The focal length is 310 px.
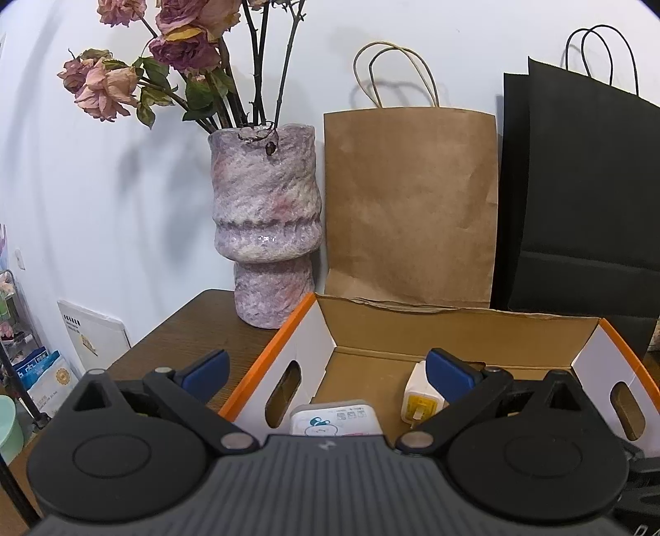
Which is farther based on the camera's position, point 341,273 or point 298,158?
point 341,273

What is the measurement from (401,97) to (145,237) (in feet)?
1.689

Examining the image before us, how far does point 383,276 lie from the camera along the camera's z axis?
1.174 ft

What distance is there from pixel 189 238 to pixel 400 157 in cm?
37.7

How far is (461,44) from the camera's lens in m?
0.281

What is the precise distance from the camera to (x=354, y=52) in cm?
32.2

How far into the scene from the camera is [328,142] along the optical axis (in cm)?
34.6

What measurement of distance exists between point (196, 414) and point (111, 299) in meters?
0.773

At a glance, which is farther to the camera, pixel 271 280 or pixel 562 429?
pixel 271 280

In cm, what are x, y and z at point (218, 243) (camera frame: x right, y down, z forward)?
(-12.7, -3.7, 34.1)

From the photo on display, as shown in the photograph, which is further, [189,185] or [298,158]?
[189,185]

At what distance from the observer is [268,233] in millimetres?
318

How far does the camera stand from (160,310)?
0.594m

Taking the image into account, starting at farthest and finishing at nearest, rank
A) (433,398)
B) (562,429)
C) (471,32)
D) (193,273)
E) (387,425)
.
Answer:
(193,273) → (471,32) → (387,425) → (433,398) → (562,429)

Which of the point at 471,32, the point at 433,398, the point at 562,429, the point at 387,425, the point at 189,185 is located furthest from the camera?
the point at 189,185

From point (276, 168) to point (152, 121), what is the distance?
156 millimetres

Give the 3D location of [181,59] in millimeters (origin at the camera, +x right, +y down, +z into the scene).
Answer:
(-129, -190, 198)

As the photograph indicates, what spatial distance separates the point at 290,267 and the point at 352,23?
1.104 ft

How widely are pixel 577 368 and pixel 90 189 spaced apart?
921 mm

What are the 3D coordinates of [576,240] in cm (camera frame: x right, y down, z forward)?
(25.4, -3.6, 23.9)

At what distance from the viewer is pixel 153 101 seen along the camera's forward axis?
25.8 centimetres

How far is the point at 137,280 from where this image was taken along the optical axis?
58.2 cm

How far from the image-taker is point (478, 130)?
279 mm
